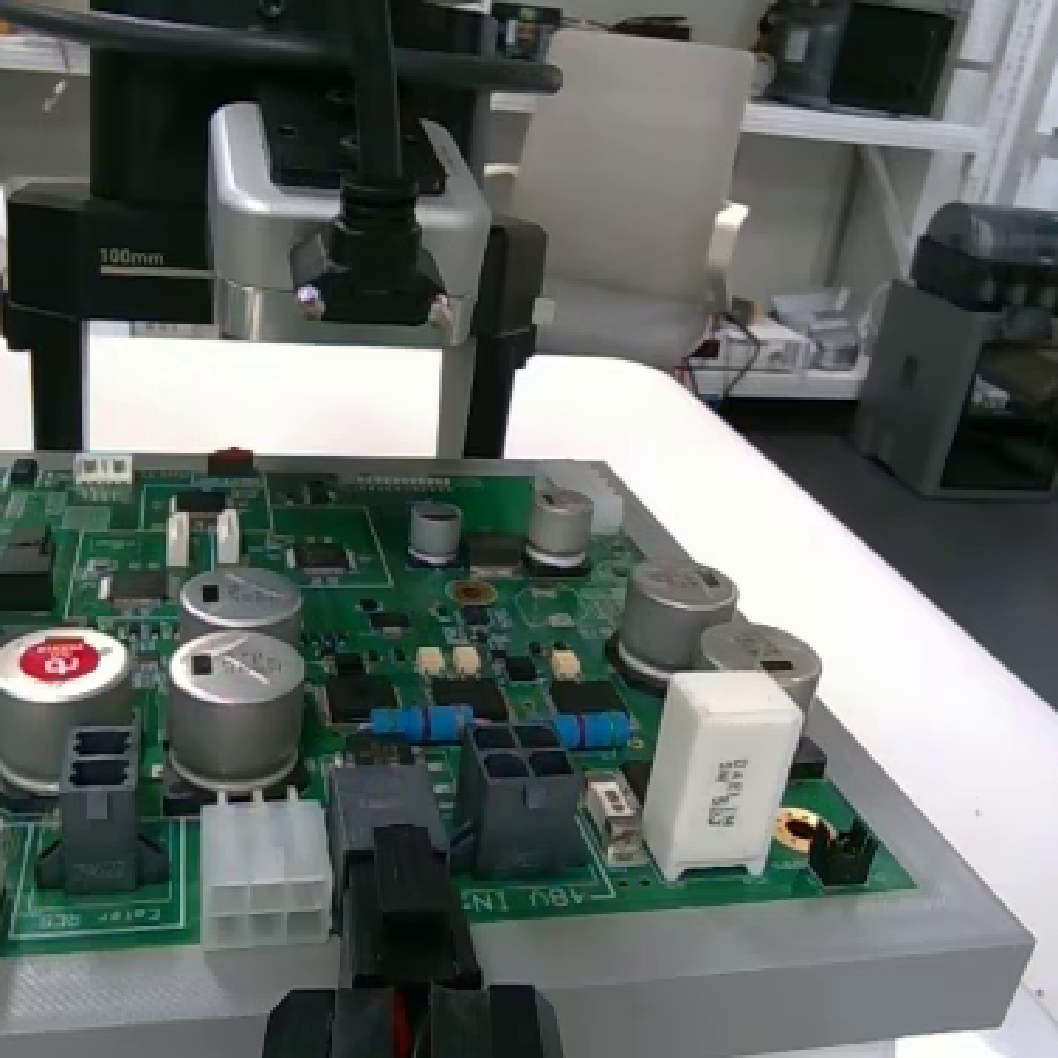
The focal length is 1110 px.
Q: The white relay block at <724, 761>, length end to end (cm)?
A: 2.5
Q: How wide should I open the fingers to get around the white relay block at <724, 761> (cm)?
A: 1.6
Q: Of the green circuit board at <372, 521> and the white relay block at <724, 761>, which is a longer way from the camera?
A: green circuit board
